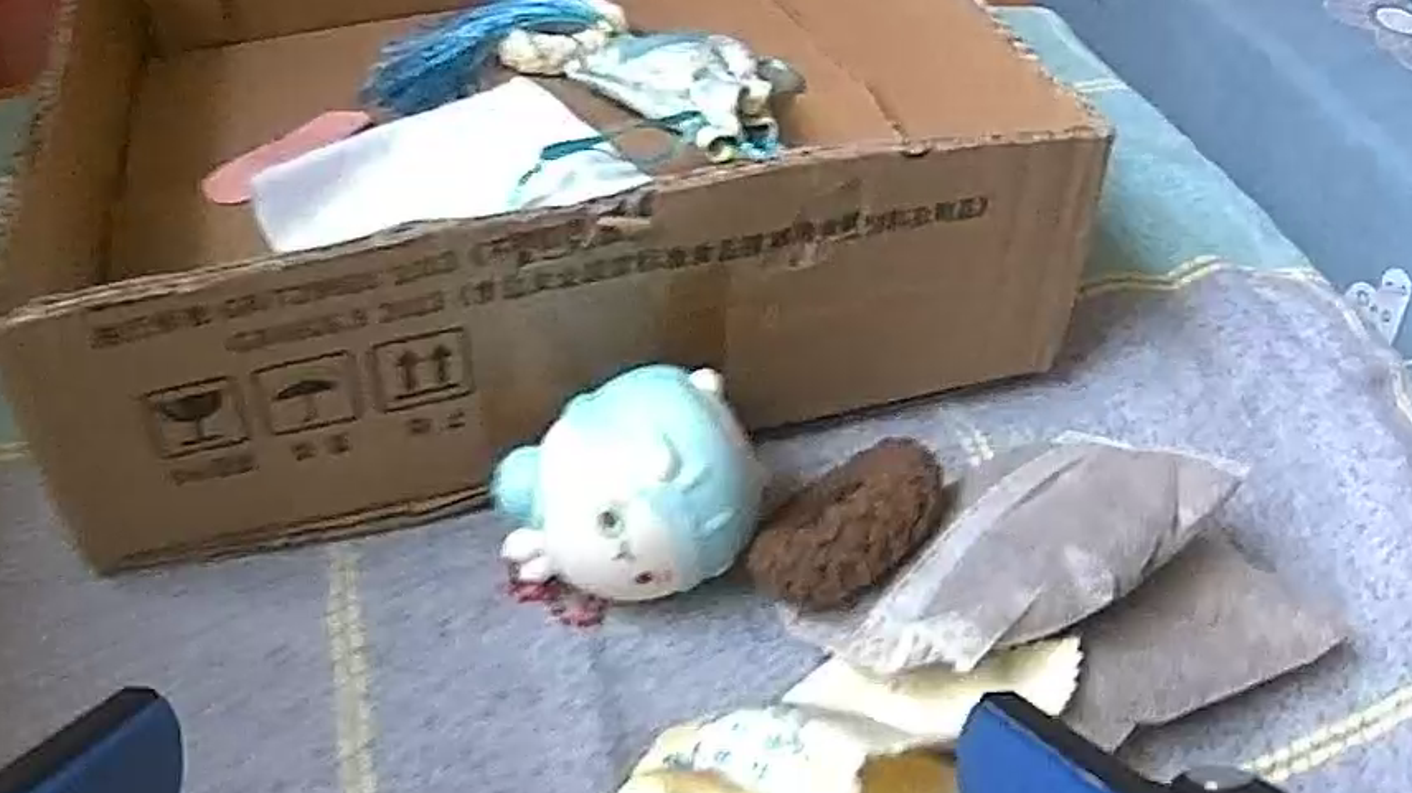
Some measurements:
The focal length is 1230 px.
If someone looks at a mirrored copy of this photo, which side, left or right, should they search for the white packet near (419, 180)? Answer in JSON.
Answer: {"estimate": "right"}
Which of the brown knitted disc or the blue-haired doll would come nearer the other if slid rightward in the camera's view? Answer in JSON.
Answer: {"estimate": "the blue-haired doll"}
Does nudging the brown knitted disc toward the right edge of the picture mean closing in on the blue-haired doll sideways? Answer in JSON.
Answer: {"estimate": "no"}
